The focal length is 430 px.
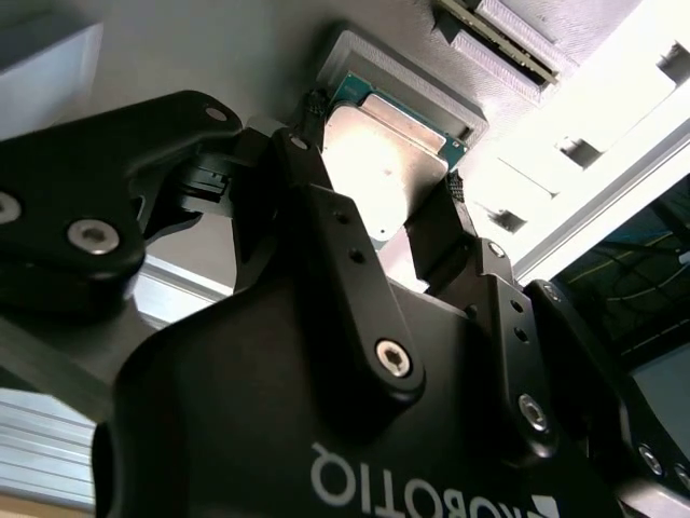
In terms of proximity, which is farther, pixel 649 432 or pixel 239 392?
pixel 649 432

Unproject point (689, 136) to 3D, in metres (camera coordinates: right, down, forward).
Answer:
(0.134, -0.047, 0.163)

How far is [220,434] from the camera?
55 mm

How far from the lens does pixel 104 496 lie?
53 millimetres

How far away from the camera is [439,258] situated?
5.63 inches

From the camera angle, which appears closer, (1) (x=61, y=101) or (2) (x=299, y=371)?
(2) (x=299, y=371)

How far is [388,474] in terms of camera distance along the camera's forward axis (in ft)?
0.205

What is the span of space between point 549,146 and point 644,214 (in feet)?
3.855

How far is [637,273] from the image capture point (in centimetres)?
126.6

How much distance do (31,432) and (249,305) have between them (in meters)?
0.377

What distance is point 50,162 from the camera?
70 mm

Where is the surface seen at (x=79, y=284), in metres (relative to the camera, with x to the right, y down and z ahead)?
(-0.037, 0.004, 0.060)

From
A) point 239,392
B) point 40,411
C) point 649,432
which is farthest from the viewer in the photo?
point 40,411

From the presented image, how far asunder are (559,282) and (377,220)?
4.272 feet

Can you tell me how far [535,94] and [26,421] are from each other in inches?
15.89

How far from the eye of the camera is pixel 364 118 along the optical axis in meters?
0.135

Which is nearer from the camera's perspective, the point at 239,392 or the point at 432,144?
the point at 239,392

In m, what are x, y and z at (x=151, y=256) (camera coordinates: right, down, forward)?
(-0.091, -0.001, 0.204)

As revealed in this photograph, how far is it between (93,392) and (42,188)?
0.107 feet

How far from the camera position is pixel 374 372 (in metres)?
0.064

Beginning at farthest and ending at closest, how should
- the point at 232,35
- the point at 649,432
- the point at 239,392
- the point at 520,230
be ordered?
1. the point at 520,230
2. the point at 232,35
3. the point at 649,432
4. the point at 239,392

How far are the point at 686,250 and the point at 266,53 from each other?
3.141ft

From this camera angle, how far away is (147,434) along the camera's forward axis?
53mm
